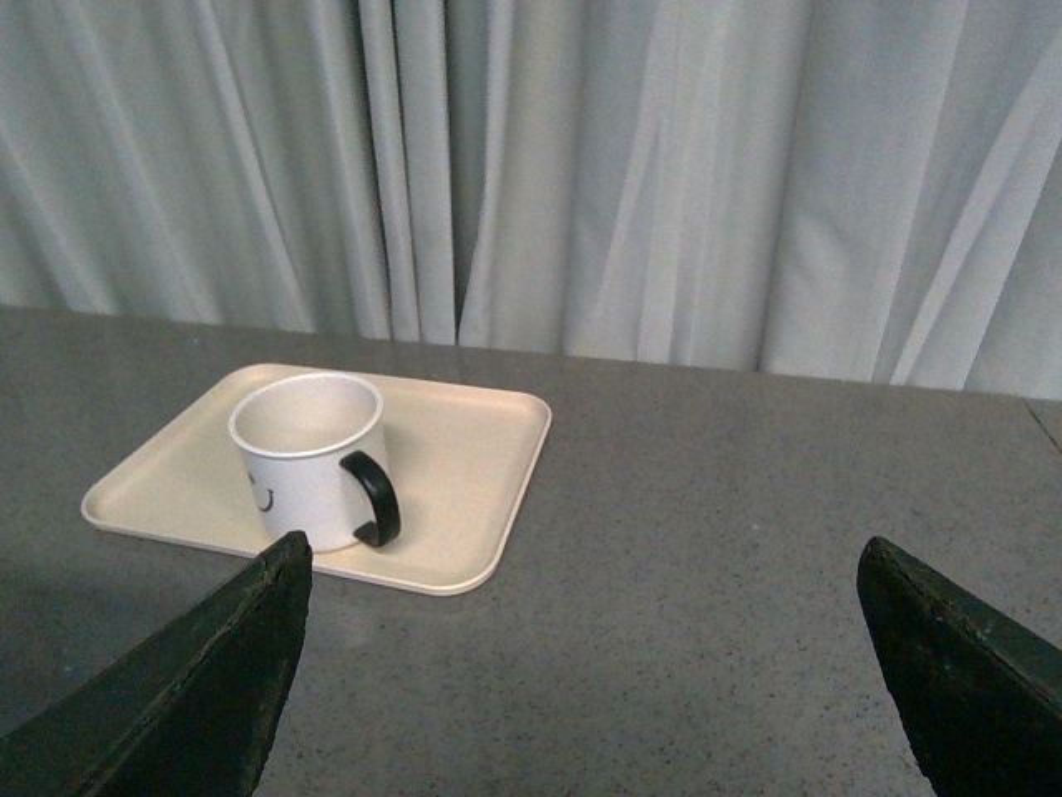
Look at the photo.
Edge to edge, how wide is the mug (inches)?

~3.3 inches

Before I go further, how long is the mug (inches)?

~4.7 inches

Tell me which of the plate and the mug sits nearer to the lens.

the mug

